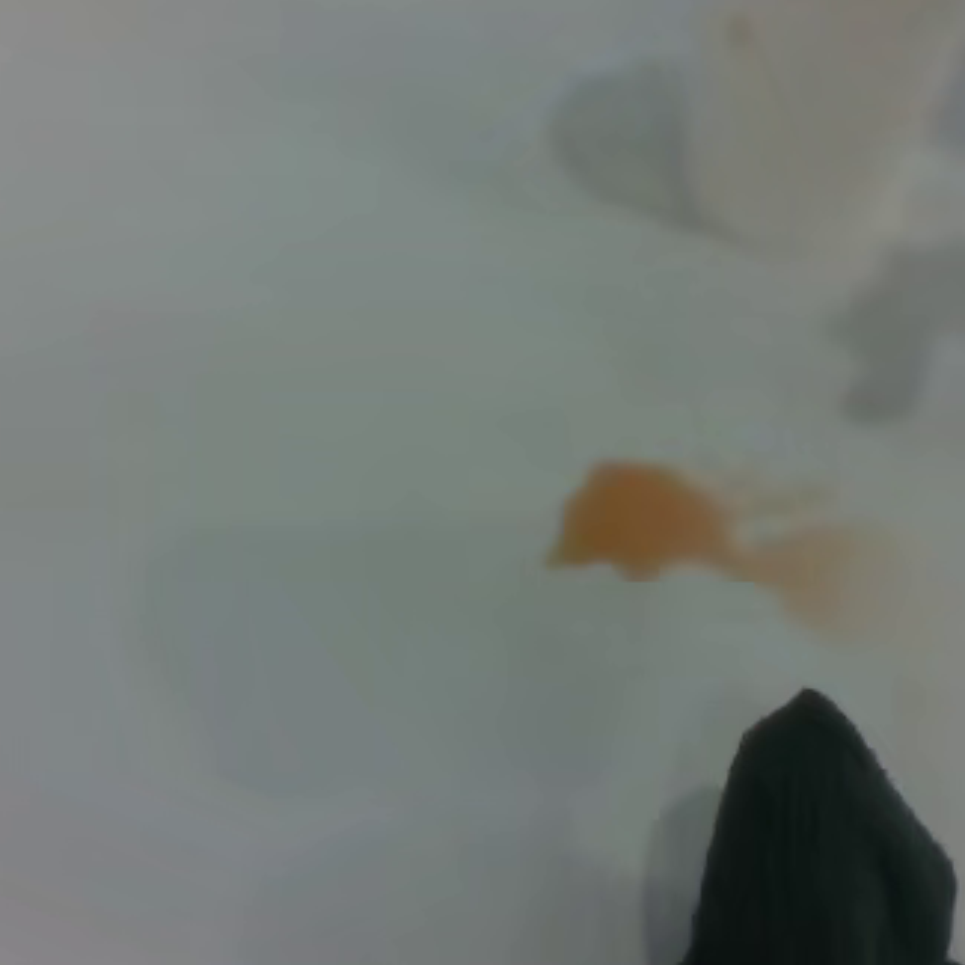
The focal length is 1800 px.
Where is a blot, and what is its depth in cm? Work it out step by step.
Position in the image: (636, 518)
Endpoints: (570, 498), (893, 578)
Span in pixels = √((893 − 570)² + (578 − 498)²) = 333 px
Physical span ≈ 7.0 cm
Distance = focal length × physical span / span in pixels = 1800 × 7.0 / 333 = 37.8 cm
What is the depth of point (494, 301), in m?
0.426
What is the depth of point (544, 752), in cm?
34.3
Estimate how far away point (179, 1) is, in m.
0.494
